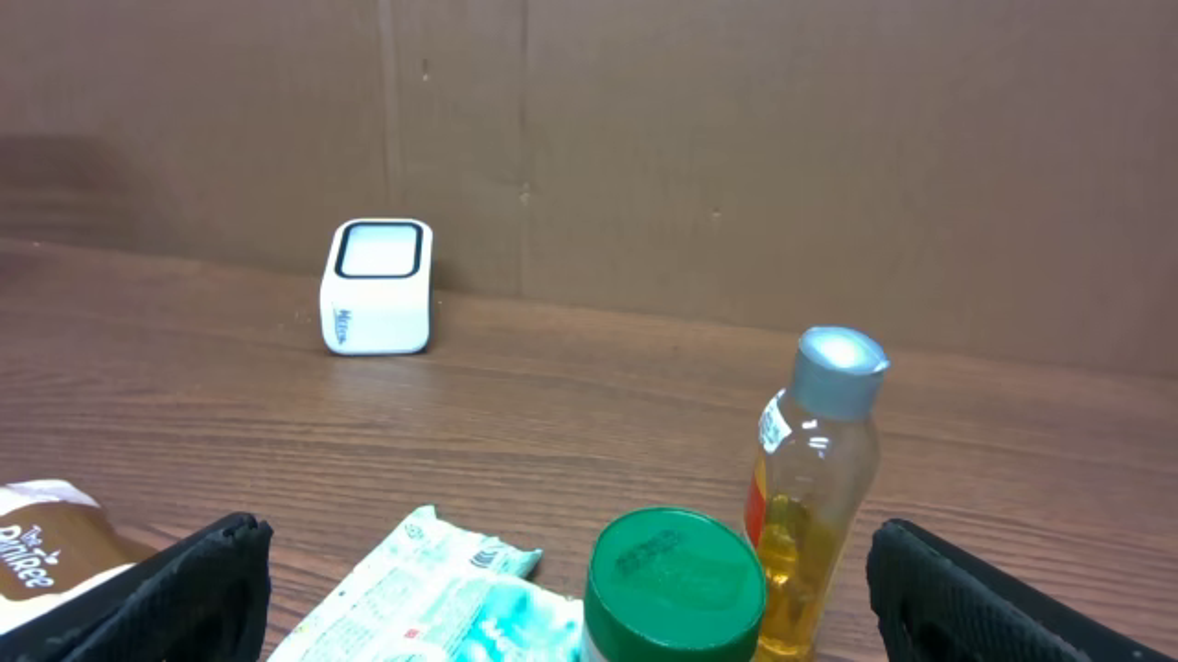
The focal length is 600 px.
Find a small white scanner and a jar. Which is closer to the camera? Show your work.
Small white scanner: pixel (374, 291), depth ≈ 50.0 cm
Jar: pixel (676, 580), depth ≈ 20.9 cm
Depths: 20.9 < 50.0
Answer: jar
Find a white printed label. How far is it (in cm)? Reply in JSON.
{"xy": [775, 429], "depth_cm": 22.9}
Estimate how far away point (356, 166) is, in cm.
62.7
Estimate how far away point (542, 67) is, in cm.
55.2
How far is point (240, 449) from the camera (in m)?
0.392
